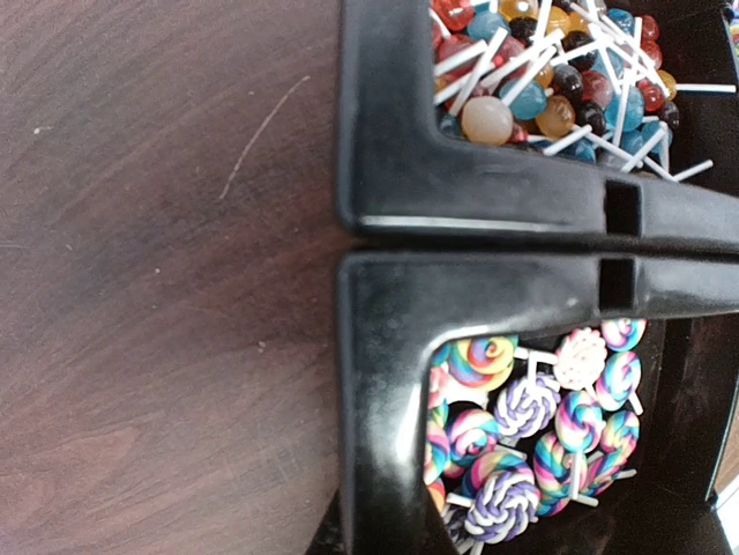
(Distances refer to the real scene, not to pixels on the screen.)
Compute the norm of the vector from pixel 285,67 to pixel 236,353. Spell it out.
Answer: Eleven centimetres.
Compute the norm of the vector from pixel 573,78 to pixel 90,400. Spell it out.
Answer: Twenty-three centimetres.
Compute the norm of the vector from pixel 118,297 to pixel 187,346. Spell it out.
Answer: Four centimetres.
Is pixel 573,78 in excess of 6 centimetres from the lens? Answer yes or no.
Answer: Yes.
